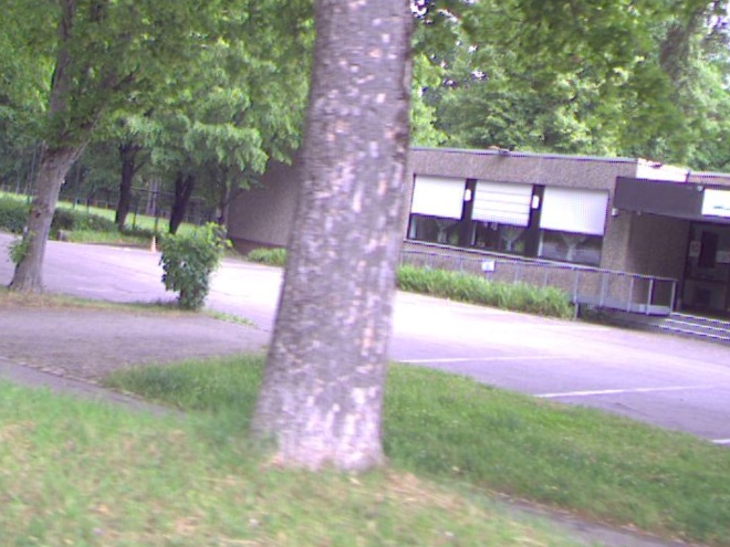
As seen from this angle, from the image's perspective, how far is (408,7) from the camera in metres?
5.49

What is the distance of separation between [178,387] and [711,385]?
10.8 metres

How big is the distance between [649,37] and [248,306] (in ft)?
43.4

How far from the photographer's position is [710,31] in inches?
544

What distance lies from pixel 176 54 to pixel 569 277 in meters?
20.1

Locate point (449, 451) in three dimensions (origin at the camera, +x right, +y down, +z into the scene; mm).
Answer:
(792, 1651, 10833)

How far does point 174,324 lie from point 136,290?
683 cm

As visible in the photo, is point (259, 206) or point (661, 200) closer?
point (661, 200)

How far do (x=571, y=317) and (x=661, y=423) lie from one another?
1582 cm

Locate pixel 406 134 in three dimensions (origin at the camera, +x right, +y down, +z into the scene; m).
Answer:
(0.20, -0.68, 5.60)

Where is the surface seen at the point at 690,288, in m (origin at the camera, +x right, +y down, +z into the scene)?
(9.43, 0.38, 33.32)

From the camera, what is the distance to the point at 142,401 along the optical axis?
11243mm

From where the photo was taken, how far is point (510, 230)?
34.1m

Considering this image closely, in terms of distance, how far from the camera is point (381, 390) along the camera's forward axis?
567cm

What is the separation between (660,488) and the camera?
10.5 meters

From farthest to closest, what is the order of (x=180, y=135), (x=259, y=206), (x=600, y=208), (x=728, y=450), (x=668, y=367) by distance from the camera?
(x=259, y=206) → (x=180, y=135) → (x=600, y=208) → (x=668, y=367) → (x=728, y=450)

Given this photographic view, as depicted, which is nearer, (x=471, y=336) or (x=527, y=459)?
(x=527, y=459)

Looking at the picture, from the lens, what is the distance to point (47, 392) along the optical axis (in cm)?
1050

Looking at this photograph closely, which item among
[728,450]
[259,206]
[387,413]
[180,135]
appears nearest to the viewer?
[387,413]

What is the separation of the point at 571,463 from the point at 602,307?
792 inches

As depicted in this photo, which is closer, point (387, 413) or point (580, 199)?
point (387, 413)

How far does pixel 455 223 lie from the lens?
117ft

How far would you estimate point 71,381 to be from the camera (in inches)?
462
